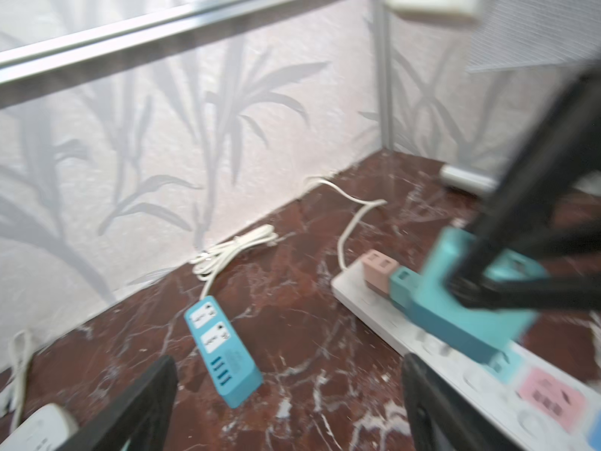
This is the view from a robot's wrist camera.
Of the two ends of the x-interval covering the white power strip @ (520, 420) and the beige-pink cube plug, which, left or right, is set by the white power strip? Right
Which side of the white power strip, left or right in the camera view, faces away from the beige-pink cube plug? Right
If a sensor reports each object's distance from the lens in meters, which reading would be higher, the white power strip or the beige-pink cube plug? The beige-pink cube plug
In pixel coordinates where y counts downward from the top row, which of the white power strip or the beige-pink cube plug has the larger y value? The white power strip
